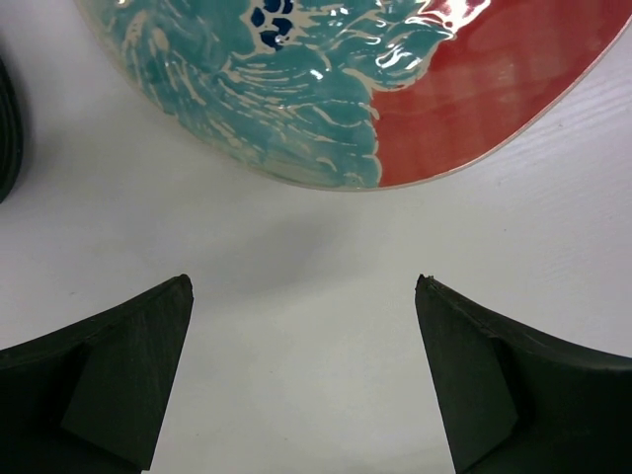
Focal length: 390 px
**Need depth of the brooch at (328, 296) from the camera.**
No brooch in view, so I can't say.

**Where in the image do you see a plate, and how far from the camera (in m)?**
(346, 79), 0.168 m

